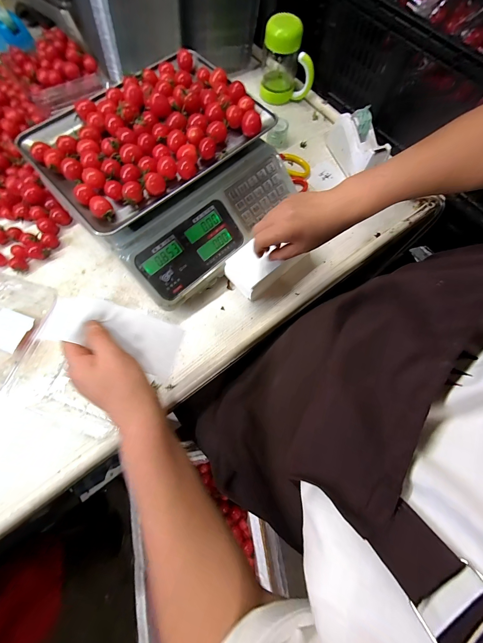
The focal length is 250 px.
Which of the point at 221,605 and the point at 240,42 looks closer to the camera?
the point at 221,605

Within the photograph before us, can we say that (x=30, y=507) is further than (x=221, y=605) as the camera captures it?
Yes

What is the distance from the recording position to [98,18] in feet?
1.46

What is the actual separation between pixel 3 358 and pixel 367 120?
785 mm

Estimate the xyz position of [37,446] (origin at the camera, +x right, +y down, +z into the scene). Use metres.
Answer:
(-0.304, 0.186, 0.377)

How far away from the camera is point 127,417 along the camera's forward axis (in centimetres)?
23.4

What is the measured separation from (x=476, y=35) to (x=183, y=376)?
0.93 metres

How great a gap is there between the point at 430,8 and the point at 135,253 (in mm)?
823

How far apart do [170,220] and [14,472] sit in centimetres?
43.4

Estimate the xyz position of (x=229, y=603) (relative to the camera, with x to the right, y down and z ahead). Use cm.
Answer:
(-1.0, 23.3, 20.8)

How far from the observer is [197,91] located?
400 mm

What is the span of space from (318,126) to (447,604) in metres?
0.76

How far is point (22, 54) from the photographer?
1.734 feet

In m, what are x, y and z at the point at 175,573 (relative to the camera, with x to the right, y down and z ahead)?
(-0.054, 0.207, 0.207)

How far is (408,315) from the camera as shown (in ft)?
0.63

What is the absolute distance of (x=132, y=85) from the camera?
392 millimetres

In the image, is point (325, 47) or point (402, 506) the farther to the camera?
point (325, 47)

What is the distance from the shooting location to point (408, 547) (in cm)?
13.1

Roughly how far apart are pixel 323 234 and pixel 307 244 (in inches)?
0.93

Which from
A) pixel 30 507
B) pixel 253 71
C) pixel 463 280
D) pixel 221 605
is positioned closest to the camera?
pixel 463 280

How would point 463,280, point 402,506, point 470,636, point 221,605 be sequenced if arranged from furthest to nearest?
point 221,605
point 463,280
point 402,506
point 470,636

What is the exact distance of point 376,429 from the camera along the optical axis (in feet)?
0.53

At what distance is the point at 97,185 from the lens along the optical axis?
353 millimetres
